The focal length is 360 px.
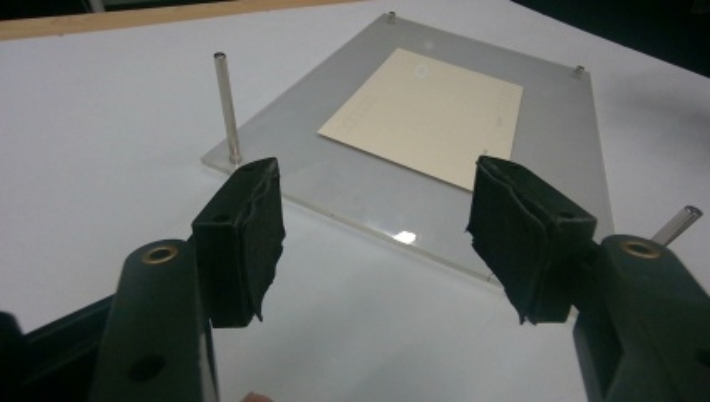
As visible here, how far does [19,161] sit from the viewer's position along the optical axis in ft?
0.658

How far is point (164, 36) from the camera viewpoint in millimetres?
337

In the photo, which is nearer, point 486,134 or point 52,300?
point 52,300

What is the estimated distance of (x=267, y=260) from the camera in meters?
0.089

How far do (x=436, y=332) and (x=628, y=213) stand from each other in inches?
7.02

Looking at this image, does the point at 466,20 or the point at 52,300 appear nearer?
the point at 52,300

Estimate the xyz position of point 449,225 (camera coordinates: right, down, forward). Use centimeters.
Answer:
(5.5, 1.4, 21.4)

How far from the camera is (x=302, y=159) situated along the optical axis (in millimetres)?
237

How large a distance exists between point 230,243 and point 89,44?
0.339m

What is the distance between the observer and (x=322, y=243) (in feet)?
0.625

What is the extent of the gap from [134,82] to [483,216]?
0.929ft

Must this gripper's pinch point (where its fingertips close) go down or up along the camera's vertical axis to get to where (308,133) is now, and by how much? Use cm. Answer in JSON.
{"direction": "up", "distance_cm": 5.6}

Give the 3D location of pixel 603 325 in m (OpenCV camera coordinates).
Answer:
(0.045, 0.022, 0.065)

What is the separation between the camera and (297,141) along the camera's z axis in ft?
0.820

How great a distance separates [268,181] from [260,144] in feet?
0.518

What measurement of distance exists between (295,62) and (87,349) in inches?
12.32

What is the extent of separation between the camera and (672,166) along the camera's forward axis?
0.979ft

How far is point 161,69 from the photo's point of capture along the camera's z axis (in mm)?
294

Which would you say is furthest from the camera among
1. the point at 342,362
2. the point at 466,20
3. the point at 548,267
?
the point at 466,20

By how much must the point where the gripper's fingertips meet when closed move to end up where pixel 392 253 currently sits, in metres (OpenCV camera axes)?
(0.010, 0.020, 0.079)

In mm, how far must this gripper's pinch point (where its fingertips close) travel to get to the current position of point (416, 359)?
73

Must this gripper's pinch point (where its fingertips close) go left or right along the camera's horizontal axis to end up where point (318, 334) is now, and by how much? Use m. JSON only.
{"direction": "left", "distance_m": 0.025}

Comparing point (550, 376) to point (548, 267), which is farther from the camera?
point (550, 376)

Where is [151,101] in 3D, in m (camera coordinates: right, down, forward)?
(-0.147, -0.072, 0.261)

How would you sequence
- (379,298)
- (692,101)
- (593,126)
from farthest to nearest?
(692,101) > (593,126) > (379,298)

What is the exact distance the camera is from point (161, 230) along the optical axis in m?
0.182

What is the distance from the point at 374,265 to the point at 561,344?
0.094 m
